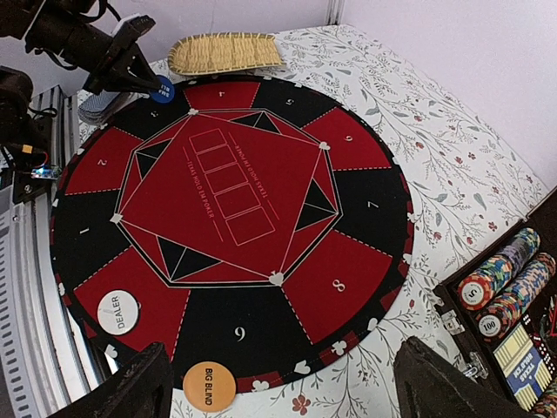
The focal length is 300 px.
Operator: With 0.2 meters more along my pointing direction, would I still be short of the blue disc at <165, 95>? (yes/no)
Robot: yes
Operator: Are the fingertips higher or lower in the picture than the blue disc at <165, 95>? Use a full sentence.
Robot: In the picture, the fingertips appear lower than the blue disc at <165, 95>.
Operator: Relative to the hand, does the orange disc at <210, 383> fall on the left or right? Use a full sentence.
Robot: In the photo, the orange disc at <210, 383> is found to the left of the gripper.
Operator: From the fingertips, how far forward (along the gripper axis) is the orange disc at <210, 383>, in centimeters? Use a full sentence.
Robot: Along where the gripper points, the separation between its tips and the orange disc at <210, 383> is 7.8 centimeters.
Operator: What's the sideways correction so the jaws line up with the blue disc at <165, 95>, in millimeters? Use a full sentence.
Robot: The left/right gap between the gripper fingers and the blue disc at <165, 95> measures 168 millimeters left.
